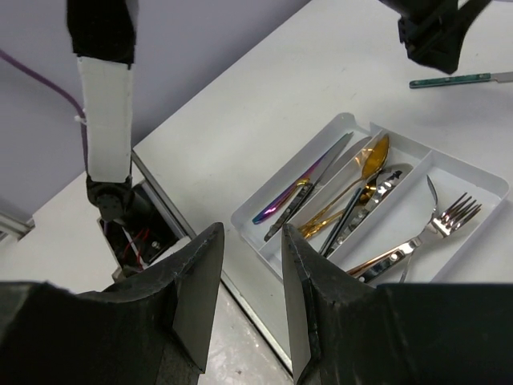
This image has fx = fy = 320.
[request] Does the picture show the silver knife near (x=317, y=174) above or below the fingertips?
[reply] above
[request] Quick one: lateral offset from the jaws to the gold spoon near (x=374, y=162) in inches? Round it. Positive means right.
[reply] +6
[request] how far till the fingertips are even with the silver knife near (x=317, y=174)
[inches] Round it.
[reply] 10
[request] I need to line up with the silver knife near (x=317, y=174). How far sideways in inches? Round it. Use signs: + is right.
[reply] +4
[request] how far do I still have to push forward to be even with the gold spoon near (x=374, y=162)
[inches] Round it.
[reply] 9
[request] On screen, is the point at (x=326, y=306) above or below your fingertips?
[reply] below
